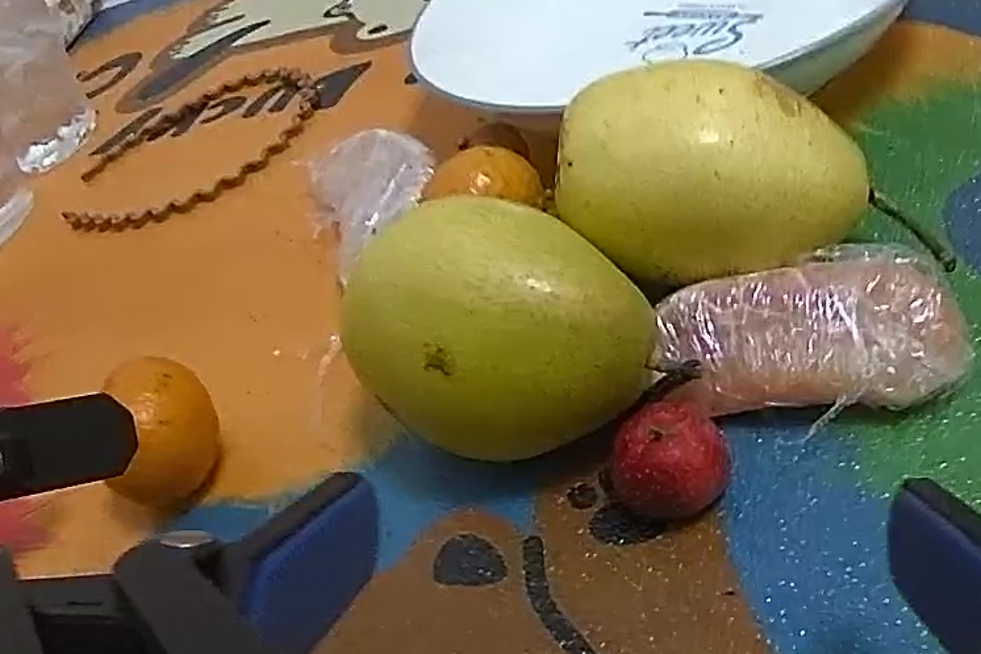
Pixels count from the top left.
Input: Should the camera pan left to bring the small red fruit at (669,458) to the centre of the shot?
Output: no
Input: Looking at a transparency of this image from its reverse side, is the small red fruit at (669,458) to the left or right?
Output: left
